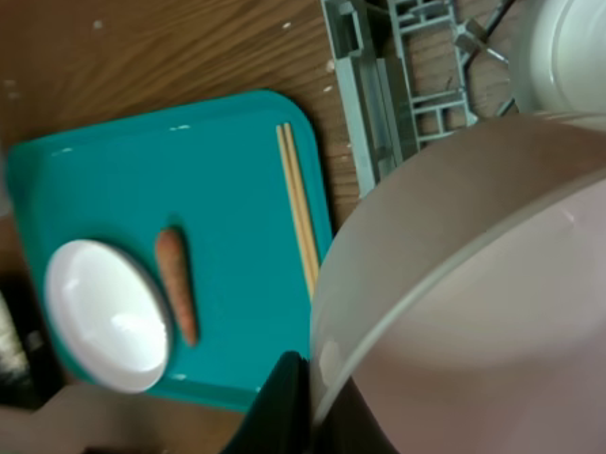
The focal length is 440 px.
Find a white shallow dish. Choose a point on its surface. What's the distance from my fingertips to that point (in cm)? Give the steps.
Where the fingertips would meet: at (307, 376), depth: about 9.5 cm
White shallow dish: at (109, 322), depth: about 52.3 cm
Forward = object depth - fingertip depth = 52.3 - 9.5 = 42.8 cm
Right of the fingertips: about -23.7 cm
Down from the fingertips: about 9.4 cm
Straight-line distance = sqrt(forward^2 + right^2 + down^2) = sqrt(42.8^2 + (-23.7)^2 + 9.4^2) = 49.8 cm
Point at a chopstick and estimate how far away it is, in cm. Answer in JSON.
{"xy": [305, 235], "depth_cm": 37.6}
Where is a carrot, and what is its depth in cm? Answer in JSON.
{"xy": [169, 242], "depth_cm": 41.9}
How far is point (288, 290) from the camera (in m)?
0.40
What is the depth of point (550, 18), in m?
0.19
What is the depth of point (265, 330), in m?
0.42
